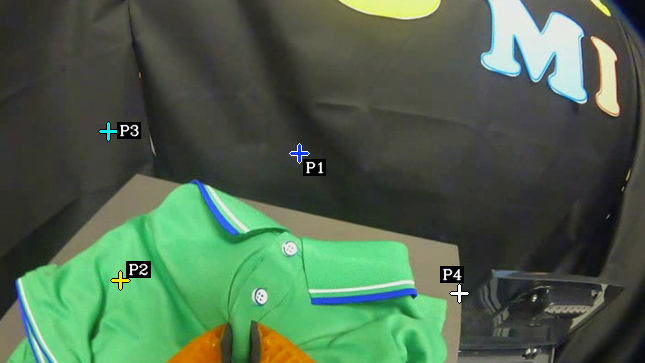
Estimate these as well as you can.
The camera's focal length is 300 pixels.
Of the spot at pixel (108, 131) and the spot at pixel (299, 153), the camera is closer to the spot at pixel (108, 131).
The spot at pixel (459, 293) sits 25.4 centimeters from the camera.
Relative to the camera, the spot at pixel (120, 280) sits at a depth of 16.1 centimeters.
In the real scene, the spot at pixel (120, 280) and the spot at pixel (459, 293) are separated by 29.6 centimeters, point to point.
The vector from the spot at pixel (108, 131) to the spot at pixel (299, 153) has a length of 52.9 centimeters.
